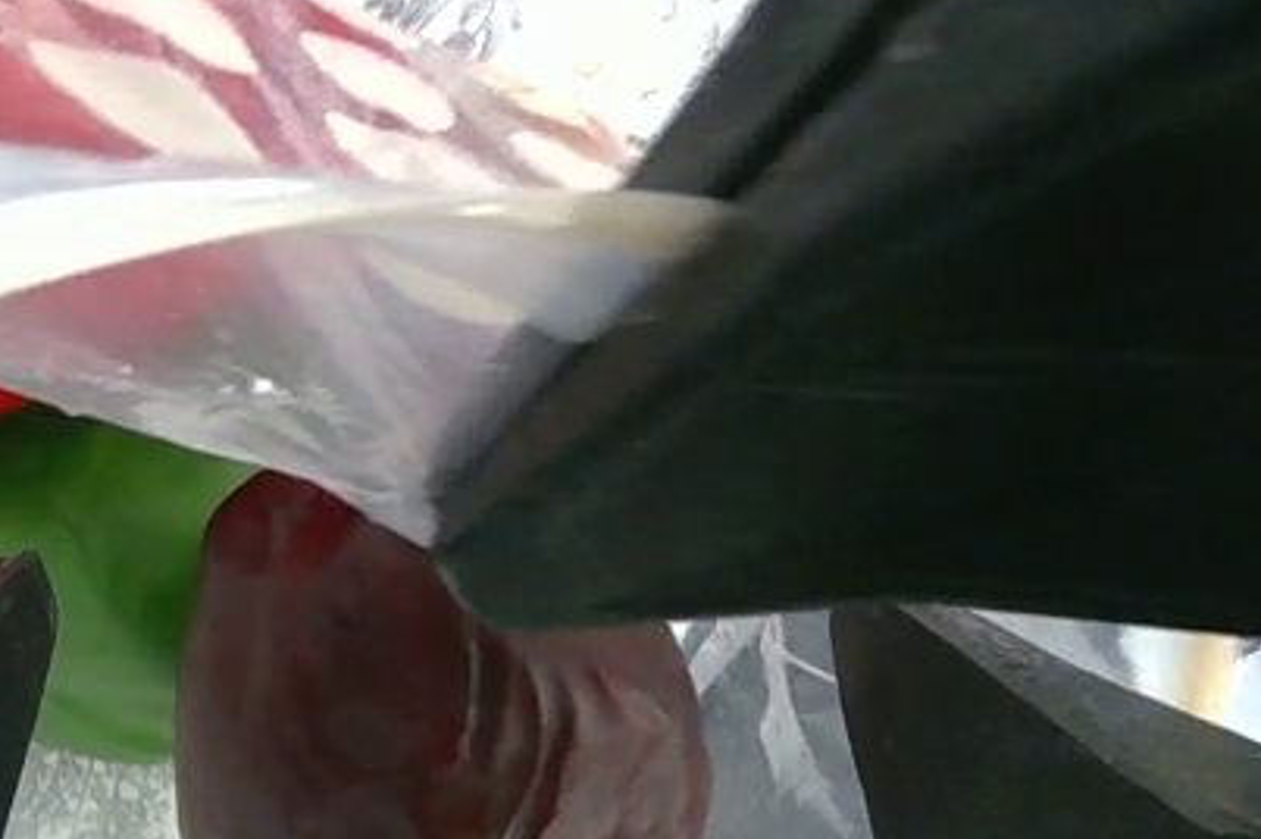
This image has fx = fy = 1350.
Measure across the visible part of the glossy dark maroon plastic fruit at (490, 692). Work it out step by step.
Actual span ≈ 5.9 cm
Endpoints: (176, 758), (679, 654)
Span in pixels = √((679 - 176)² + (758 - 654)²) = 514 px
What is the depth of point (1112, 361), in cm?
6.6
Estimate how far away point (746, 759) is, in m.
0.320
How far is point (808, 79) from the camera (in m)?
0.065
